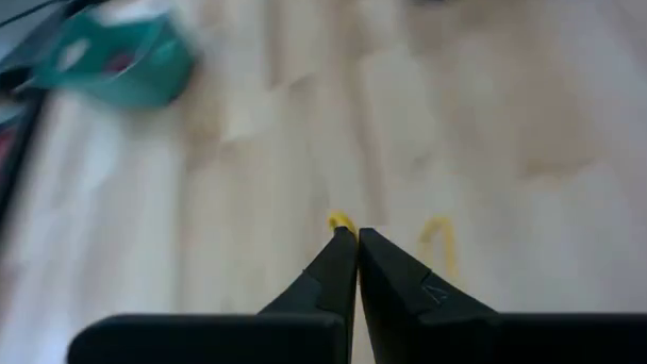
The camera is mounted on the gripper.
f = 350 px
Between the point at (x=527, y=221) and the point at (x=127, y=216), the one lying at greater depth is the point at (x=127, y=216).
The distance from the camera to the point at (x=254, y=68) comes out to 340 mm.
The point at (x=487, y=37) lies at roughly 265 mm from the camera.
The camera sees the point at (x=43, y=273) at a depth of 322 mm.
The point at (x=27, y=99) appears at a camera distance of 439 mm.
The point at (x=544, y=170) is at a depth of 212 mm.
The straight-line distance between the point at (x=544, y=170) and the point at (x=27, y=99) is 572 mm.
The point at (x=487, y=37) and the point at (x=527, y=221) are 149 mm apart.
